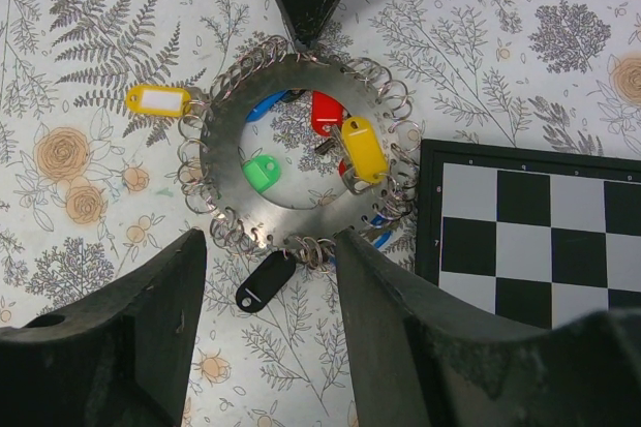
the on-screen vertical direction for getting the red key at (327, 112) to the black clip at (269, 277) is down
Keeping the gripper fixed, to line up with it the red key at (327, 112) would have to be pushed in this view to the left.
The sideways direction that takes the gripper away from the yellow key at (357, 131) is left.
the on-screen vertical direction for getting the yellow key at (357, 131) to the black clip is down
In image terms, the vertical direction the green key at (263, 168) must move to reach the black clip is down.
